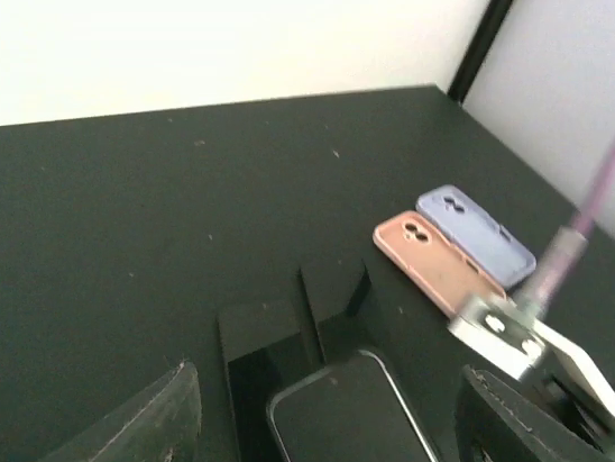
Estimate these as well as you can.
The estimated depth of point (77, 374) from the camera is 33.7 centimetres.
The estimated depth of point (526, 416) from the camera is 6.7 centimetres.
The estimated depth of point (35, 154) from the camera is 48.9 centimetres.
The estimated depth of point (477, 360) from the camera is 41.5 centimetres.
The estimated depth of point (153, 272) from the camera is 41.4 centimetres.
